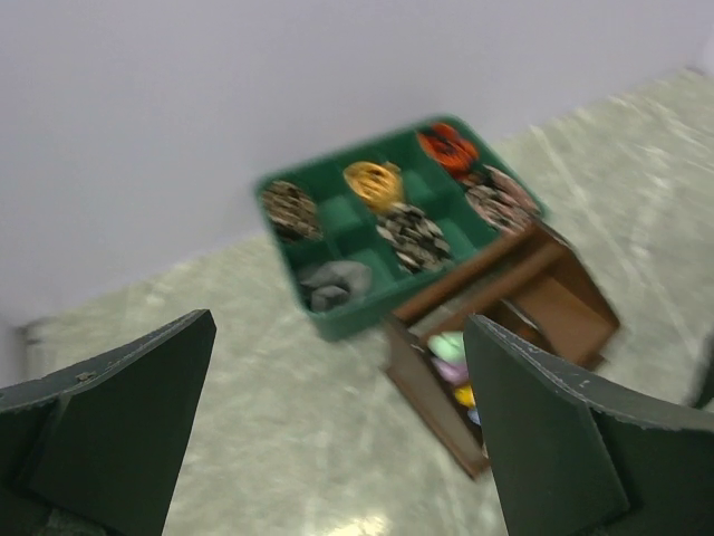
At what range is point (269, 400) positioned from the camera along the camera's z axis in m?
0.49

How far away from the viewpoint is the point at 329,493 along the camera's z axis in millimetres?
429

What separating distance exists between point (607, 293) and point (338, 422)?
35.7cm

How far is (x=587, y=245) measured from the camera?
57.0 centimetres

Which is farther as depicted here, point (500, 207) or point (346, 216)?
point (346, 216)

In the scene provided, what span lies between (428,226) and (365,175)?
0.435 feet

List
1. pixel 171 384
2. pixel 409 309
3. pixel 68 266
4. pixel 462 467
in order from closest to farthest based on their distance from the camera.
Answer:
pixel 171 384 < pixel 409 309 < pixel 462 467 < pixel 68 266

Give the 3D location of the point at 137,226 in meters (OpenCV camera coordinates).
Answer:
(-0.281, -0.058, 0.560)

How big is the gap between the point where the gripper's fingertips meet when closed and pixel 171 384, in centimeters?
5.6

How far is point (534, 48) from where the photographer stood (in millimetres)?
606

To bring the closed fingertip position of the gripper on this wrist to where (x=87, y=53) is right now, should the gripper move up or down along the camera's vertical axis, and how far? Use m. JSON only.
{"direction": "up", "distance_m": 0.221}

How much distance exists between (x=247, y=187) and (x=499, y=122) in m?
0.40

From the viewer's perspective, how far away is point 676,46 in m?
0.72

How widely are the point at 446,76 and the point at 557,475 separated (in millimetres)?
591

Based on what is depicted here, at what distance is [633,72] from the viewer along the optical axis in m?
0.73

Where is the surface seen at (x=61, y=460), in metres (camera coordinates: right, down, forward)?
(-0.050, 0.032, 0.074)

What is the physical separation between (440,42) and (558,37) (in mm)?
197

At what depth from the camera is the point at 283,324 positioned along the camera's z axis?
0.54 meters

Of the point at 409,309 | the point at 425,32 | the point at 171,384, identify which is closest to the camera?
the point at 171,384

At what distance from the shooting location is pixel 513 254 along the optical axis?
1.477 ft

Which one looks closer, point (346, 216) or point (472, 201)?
point (472, 201)

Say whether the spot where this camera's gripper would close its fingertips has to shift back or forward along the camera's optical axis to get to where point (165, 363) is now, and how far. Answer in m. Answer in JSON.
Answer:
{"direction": "back", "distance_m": 0.037}

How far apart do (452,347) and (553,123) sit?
20.98 inches

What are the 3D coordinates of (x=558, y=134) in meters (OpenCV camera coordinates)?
(0.326, -0.219, 0.697)

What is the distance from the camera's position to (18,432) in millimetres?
64

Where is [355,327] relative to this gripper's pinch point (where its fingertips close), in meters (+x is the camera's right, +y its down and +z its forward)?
(0.006, 0.048, 0.354)
